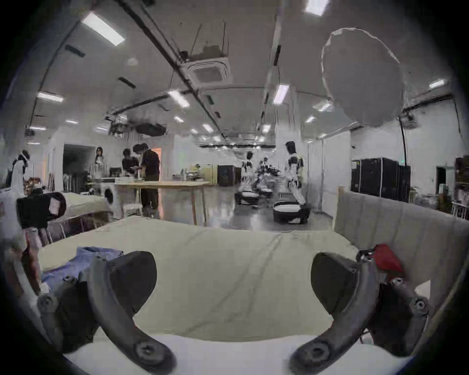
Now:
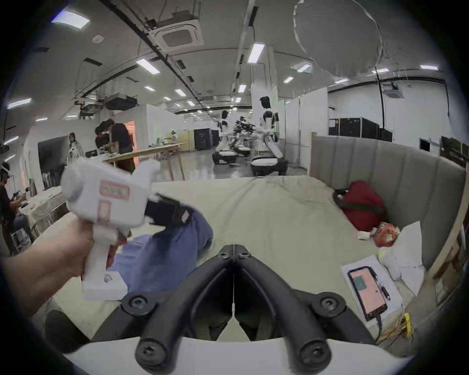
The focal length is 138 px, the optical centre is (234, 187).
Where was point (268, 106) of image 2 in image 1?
[293, 151]
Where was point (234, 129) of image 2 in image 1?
[257, 169]
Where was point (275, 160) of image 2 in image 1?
[298, 206]
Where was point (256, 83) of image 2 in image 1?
[280, 123]
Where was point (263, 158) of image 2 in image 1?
[286, 203]
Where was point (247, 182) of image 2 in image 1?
[274, 237]
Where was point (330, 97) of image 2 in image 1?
[352, 136]
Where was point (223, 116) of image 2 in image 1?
[248, 157]
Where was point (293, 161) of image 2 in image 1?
[315, 205]
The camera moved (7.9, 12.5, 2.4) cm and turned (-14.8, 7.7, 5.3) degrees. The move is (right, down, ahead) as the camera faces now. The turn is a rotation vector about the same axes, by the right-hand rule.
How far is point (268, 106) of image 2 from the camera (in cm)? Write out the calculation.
In image 1: (293, 151)
Lens distortion: too large to triangulate
Depth by eye ≈ 226.2 cm
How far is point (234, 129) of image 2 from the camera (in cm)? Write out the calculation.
In image 1: (257, 169)
Lens distortion: small
With the camera's turn undone = (257, 169) rotated by (14.8, -7.7, -5.3) degrees = (236, 130)
Shift in x = 236 − 234 = 2 px, too small to triangulate
Depth by eye ≈ 389.5 cm
